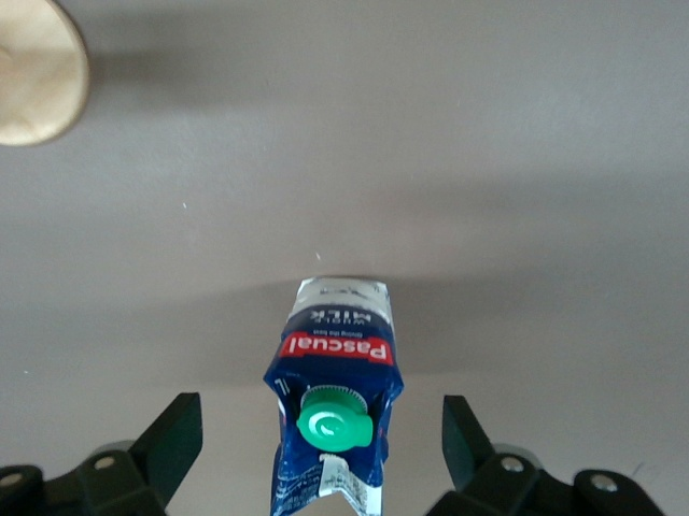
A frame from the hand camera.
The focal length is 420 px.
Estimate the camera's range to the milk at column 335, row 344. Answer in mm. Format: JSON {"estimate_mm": 221}
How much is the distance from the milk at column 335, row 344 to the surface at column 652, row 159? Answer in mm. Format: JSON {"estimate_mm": 327}
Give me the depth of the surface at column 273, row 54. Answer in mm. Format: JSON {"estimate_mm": 335}
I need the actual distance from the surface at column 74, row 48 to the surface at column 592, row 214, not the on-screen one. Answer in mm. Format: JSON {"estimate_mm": 449}
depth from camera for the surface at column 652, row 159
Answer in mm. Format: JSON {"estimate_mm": 354}
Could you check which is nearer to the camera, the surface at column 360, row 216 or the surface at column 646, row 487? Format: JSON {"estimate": "surface at column 360, row 216"}
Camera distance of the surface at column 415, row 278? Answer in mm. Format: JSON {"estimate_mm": 378}
